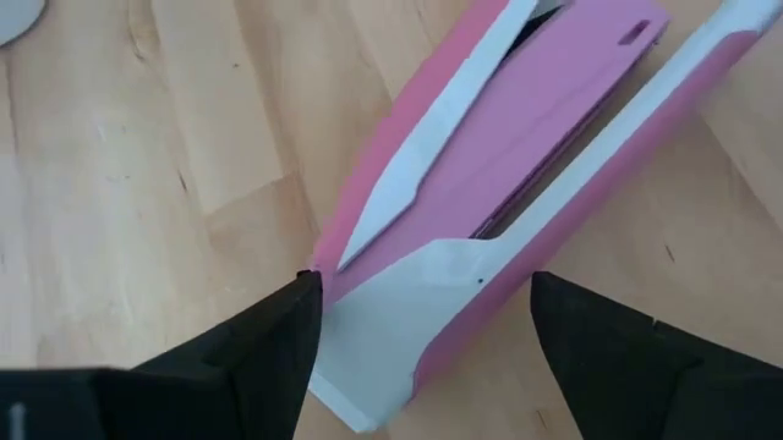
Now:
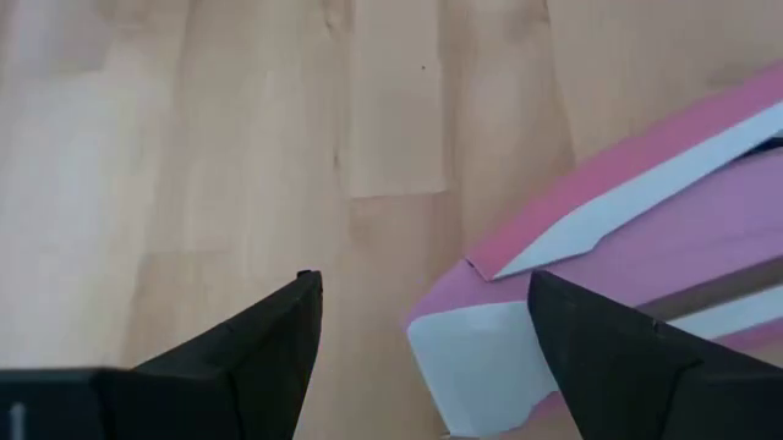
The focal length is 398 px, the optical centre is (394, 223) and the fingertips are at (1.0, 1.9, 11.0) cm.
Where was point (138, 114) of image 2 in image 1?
out of view
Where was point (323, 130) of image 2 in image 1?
[163, 159]
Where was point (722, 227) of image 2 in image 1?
[512, 129]
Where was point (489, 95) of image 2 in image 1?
[302, 70]
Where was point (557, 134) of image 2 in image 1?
[370, 83]
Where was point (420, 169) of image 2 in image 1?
[257, 164]
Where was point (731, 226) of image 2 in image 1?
[519, 126]
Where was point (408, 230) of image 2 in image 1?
[262, 224]
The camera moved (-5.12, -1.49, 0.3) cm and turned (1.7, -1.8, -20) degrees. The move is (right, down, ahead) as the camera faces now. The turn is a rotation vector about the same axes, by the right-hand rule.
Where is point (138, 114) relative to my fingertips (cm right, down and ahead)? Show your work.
Match in image 1: out of view, so can't triangulate
Depth by eye ≈ 20.0 cm
Right of the camera ≈ -13.0 cm
Down from the camera ≈ -5.6 cm
Offset = (right, down, depth) - fingertips = (-13.0, -5.6, 20.0) - (1.0, 1.9, 11.0) = (-14.0, -7.5, 9.0) cm
Is that point where the fingertips would close? no
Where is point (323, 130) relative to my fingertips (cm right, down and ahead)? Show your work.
Match in image 1: (163, 159)
Lens distortion: small
Corrected for the turn = (163, 159) rotated by (-1.7, 1.8, 20) degrees = (213, 101)
Disparity in x = 213 - 323 = -110 px
Pixels from centre = 213 - 394 = -181 px
Depth = (focal length * move right - pixels from centre * move ahead) / disparity = (398 * (-5.12) - (-181) * 0.3) / (-110) = (-2037.76 - (-54.3)) / (-110) = -1983.46 / (-110) = 18.0 cm
Right of the camera = (x - centre x) * depth / focal length = (323 - 394) * 18.0 / 398 = -3.2 cm
Down from the camera = (y - centre y) * depth / focal length = (130 - 223) * 18.0 / 398 = -4.2 cm
Offset = (right, down, depth) - fingertips = (-3.2, -4.2, 18.0) - (1.0, 1.9, 11.0) = (-4.2, -6.1, 7.0) cm
Is that point where the fingertips would close? no
